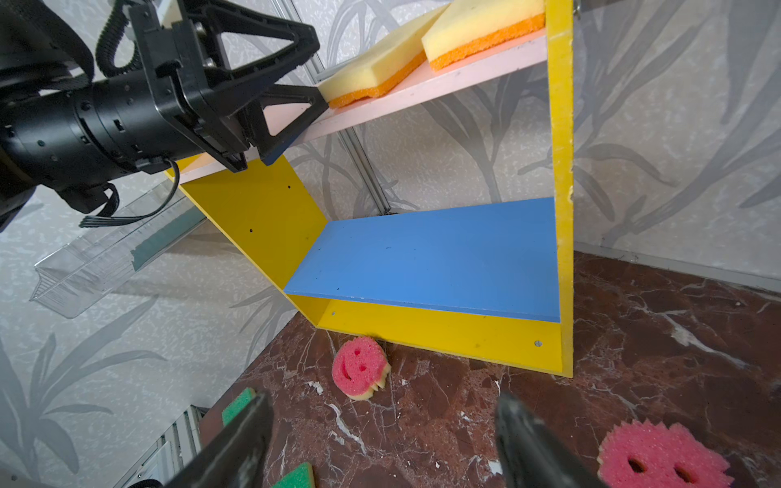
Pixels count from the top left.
### Rotating the picture 90 degrees counterclockwise, which would sit farther right, the pink sponge at (362, 368) or the orange-faced rectangular sponge at (476, 24)?
the pink sponge

### Scanning the camera image from right to left, does the orange-faced rectangular sponge at (476, 24) show up earlier than the gripper?
yes

